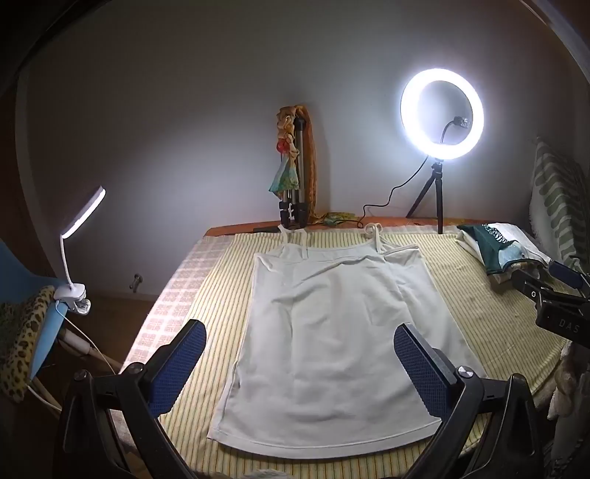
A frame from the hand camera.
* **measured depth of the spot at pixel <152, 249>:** 0.766 m
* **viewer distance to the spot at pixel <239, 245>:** 0.574 m
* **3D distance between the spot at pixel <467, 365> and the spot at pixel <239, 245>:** 0.559 m
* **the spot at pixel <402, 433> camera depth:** 0.184 m
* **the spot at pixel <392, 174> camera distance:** 0.600 m
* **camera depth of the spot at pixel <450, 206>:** 0.650 m
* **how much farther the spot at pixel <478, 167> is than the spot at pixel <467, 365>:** 0.317 m
